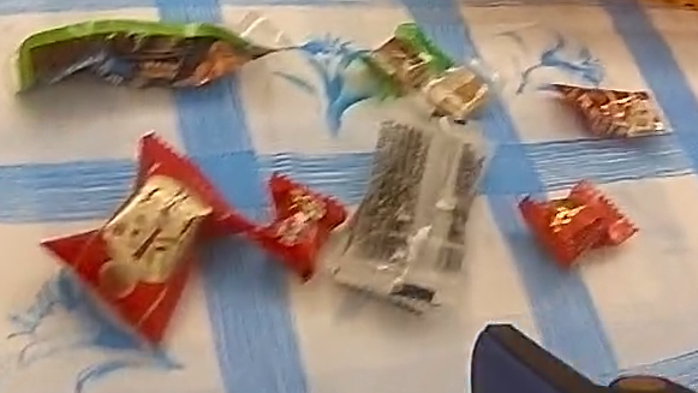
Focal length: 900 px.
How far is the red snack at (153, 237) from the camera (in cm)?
31.9
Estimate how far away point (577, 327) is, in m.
0.320
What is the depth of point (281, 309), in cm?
31.2
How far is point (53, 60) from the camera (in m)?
0.341
